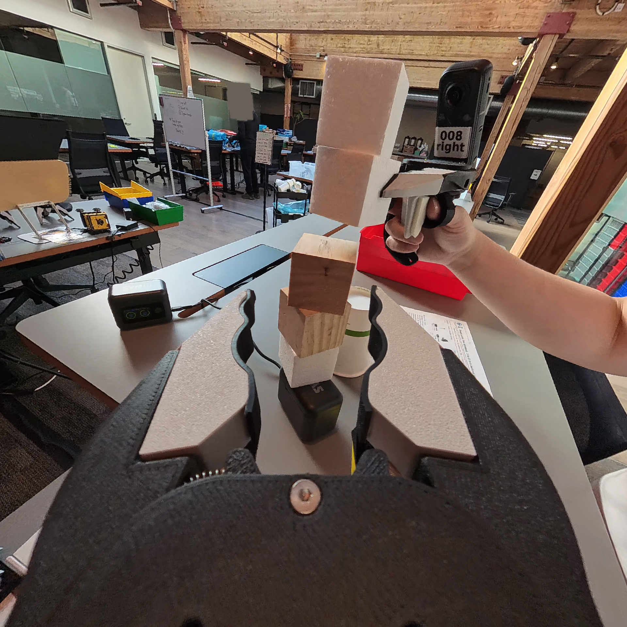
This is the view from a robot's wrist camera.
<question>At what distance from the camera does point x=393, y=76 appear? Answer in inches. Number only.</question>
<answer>6.3</answer>
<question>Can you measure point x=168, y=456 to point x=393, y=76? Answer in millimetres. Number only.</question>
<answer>218</answer>
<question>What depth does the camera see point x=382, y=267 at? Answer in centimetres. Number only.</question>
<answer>65.8</answer>
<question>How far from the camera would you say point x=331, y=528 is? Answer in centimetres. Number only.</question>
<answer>4.6</answer>
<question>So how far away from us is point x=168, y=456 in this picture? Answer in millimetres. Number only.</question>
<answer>61</answer>
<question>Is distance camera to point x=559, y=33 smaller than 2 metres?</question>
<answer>Nope.</answer>
